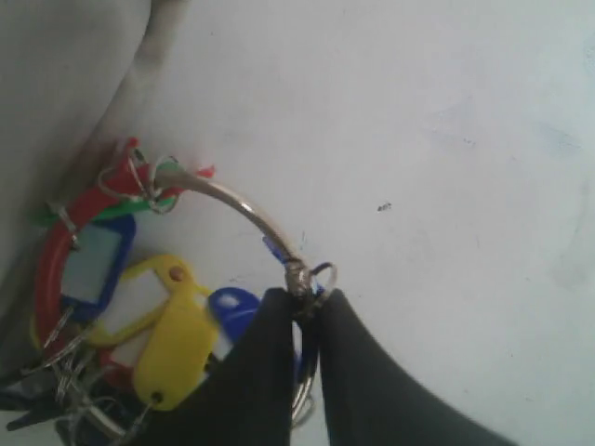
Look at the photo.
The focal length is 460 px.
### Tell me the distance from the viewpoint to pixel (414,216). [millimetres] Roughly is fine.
About 225 mm from the camera.

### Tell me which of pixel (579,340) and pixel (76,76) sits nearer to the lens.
Pixel (76,76) is in front.

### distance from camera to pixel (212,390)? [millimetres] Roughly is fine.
Pixel (212,390) sits about 74 mm away.

